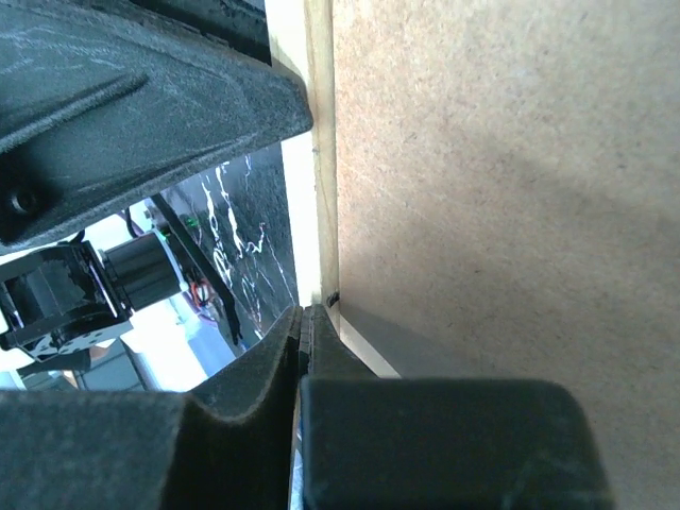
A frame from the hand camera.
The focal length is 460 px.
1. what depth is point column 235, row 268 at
27.9 centimeters
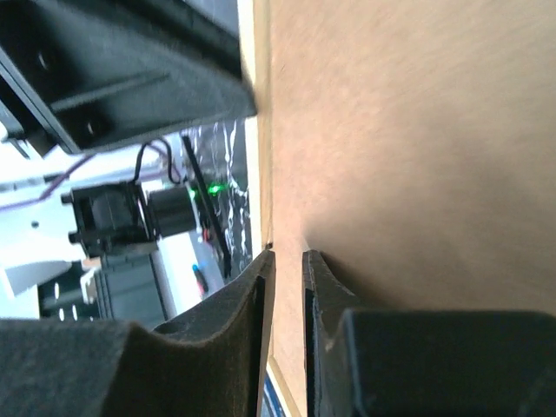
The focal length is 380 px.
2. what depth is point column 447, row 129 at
7.1 centimeters
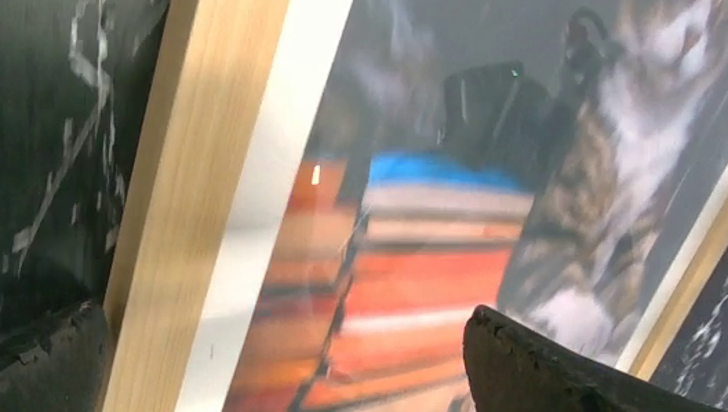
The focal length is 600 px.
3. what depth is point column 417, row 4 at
16.6 centimeters
